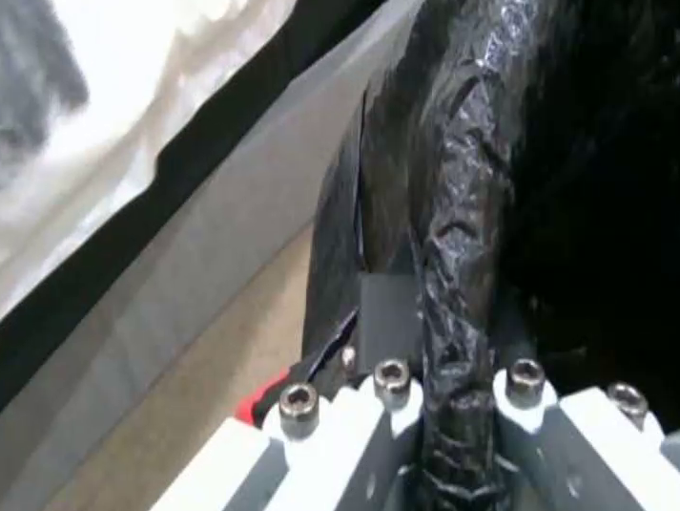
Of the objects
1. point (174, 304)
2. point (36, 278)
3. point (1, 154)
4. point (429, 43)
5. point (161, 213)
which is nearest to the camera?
point (429, 43)

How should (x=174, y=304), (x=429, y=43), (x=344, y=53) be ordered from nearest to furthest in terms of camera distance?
1. (x=429, y=43)
2. (x=174, y=304)
3. (x=344, y=53)

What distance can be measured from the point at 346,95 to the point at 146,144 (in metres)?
0.42

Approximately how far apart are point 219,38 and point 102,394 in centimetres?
34.8

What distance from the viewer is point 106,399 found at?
0.60 m

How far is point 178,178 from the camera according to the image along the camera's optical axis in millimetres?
571

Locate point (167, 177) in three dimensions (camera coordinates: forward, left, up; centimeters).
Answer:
(54.8, 19.3, 6.6)

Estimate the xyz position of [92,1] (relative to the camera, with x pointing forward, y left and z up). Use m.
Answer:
(0.380, 0.189, 0.147)

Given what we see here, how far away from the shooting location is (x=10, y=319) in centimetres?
41.2

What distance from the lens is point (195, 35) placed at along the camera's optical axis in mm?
487

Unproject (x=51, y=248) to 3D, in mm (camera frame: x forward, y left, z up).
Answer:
(405, 234, 4)

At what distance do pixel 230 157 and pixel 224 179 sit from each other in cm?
2.4

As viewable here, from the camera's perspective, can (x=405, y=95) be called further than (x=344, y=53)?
No

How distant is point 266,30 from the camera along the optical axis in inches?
22.81

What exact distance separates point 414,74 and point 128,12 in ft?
1.18

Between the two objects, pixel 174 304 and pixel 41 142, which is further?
pixel 174 304

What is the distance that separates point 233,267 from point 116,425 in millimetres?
218

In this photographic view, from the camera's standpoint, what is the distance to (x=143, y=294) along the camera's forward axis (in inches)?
23.43

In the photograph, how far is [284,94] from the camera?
0.72m

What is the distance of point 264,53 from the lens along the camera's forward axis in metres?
0.64

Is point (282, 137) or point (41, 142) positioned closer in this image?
point (41, 142)

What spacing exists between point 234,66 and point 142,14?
0.484 feet

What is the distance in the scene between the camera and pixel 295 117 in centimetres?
73.0
